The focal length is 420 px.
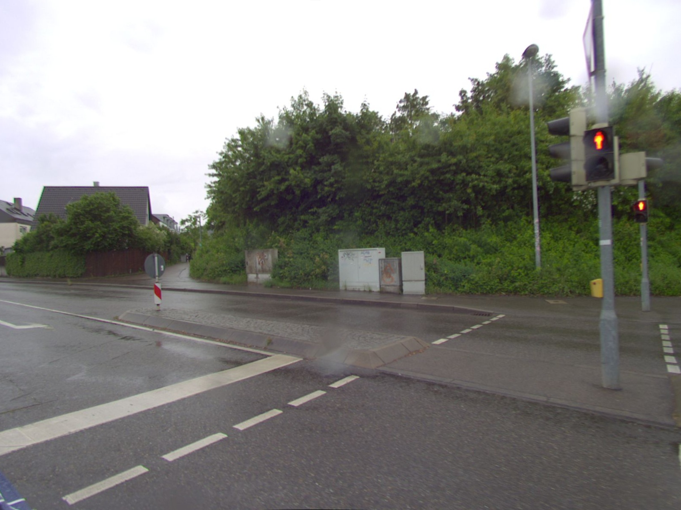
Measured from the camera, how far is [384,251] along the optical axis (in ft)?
51.7

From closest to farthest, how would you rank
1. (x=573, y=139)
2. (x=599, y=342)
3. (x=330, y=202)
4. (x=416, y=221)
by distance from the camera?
(x=573, y=139), (x=599, y=342), (x=416, y=221), (x=330, y=202)

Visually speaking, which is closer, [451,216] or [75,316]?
[75,316]

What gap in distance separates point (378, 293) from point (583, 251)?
287 inches

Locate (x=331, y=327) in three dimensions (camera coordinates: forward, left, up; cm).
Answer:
(1662, 34, -278)

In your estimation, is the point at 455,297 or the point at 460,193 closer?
the point at 455,297

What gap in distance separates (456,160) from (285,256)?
843cm

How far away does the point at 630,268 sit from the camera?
49.0 feet

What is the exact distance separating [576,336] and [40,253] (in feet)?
111

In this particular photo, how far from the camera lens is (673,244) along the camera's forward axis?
16083 mm

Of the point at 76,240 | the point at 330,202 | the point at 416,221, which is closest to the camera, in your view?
the point at 416,221

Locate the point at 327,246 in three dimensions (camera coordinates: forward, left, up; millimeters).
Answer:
(18526, 600, 349)

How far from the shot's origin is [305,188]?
20.1 m

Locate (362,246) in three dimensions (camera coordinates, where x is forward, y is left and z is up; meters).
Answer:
(18.56, -0.96, 0.35)

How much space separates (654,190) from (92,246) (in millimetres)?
29760

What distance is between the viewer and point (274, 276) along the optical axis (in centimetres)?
1891

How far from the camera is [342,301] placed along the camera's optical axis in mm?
13364

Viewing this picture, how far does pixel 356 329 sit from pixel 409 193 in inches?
243

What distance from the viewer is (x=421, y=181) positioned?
1743 cm

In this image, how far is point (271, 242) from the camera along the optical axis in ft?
69.8

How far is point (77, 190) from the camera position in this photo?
144ft

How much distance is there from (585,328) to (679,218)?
1327 cm
